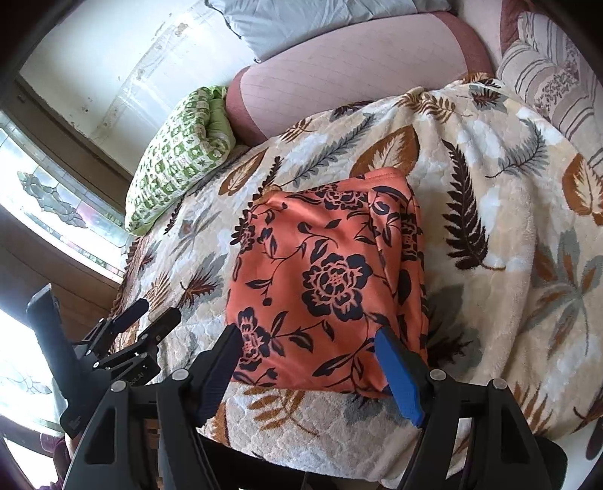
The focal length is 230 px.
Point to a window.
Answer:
(56, 203)

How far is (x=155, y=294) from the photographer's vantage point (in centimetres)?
47.9

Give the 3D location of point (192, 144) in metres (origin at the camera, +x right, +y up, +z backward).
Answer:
(-0.310, 0.332, -0.517)

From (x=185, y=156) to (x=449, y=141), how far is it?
0.631m

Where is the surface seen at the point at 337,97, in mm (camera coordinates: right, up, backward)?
(81, 426, -473)

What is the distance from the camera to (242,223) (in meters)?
0.436

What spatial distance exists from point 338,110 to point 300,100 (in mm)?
108

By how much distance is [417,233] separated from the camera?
22.0cm

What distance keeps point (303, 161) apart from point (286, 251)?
25.8 cm

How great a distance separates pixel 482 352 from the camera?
154 millimetres

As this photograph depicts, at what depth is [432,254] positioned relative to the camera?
23.2 cm

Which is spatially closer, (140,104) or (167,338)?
(167,338)

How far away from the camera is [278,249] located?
0.274 m

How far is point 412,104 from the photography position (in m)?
0.357

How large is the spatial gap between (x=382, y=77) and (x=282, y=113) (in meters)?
0.287

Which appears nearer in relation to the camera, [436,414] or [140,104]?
[436,414]

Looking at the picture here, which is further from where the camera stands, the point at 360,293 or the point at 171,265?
the point at 171,265

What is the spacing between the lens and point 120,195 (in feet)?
3.111
